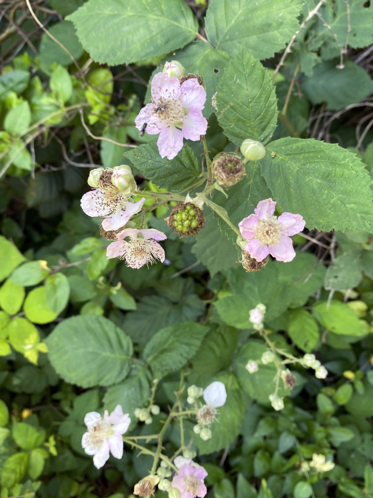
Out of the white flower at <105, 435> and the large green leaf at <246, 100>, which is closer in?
the large green leaf
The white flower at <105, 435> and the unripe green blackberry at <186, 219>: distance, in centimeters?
12.5 cm
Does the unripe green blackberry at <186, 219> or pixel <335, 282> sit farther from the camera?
pixel <335, 282>
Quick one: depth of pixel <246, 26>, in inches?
7.2 in
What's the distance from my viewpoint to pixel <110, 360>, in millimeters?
249 mm
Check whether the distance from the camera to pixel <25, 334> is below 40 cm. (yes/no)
yes
